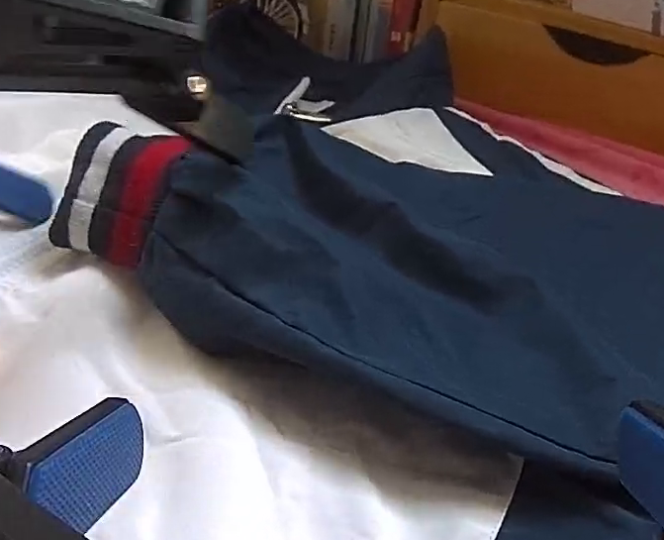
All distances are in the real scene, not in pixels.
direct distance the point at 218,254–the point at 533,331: 9.8 cm.
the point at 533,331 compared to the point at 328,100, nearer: The point at 533,331.
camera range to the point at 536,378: 20.1 cm.
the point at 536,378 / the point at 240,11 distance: 39.1 cm.
